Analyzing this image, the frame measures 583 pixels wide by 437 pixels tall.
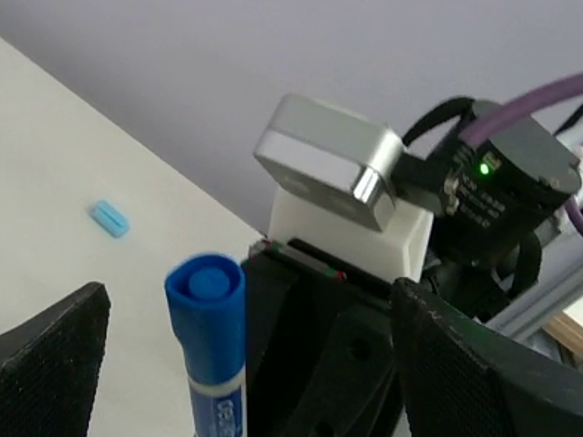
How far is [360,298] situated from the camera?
20.0cm

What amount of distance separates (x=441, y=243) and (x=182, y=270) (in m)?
0.155

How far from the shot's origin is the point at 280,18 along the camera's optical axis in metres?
0.756

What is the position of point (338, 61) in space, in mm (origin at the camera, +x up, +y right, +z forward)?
(205, 60, 765)

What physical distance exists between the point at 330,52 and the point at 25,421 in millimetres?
722

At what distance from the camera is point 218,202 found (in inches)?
35.07

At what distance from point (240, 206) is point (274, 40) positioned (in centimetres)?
25.5

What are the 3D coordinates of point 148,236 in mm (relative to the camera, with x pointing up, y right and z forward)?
(-21, -169, 677)

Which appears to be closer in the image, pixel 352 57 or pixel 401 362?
pixel 401 362

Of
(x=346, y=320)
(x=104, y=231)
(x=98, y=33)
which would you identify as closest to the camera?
(x=346, y=320)

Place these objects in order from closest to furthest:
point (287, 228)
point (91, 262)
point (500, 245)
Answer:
1. point (287, 228)
2. point (500, 245)
3. point (91, 262)

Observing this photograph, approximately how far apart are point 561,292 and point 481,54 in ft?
1.176

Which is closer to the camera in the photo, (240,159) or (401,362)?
(401,362)

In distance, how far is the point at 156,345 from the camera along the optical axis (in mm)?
569

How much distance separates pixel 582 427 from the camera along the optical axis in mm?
63

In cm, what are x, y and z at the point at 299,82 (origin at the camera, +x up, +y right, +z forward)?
(18.4, 1.0, 78.8)

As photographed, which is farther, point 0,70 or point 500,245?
point 0,70

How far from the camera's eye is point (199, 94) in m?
0.824

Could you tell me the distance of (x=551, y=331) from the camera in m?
1.130

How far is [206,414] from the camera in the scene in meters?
0.151

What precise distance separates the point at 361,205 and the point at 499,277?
166mm

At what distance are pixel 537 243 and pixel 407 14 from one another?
0.475 m

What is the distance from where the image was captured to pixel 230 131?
2.754ft
